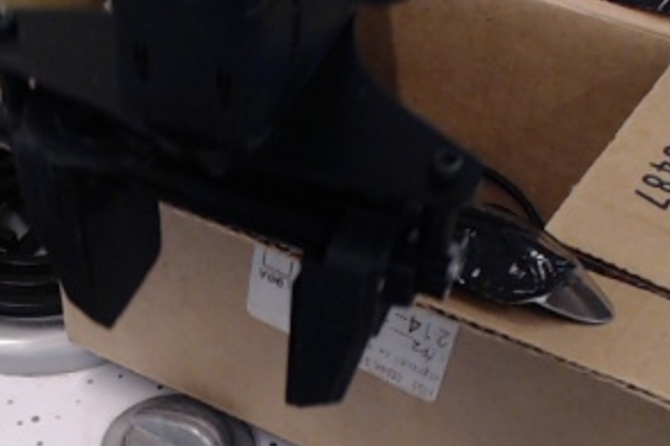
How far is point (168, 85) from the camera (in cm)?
24.0
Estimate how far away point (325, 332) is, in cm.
26.7
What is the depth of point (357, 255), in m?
0.249
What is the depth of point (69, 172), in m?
0.268
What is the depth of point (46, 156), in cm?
26.8
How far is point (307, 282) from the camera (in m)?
0.258
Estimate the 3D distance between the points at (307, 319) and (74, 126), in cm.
5.9
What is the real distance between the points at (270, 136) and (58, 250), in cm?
6.4
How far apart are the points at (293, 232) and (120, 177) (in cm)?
3.8
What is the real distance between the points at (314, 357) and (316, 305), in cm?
1.7
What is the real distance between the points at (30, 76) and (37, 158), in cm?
1.6
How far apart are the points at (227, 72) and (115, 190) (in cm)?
6.1
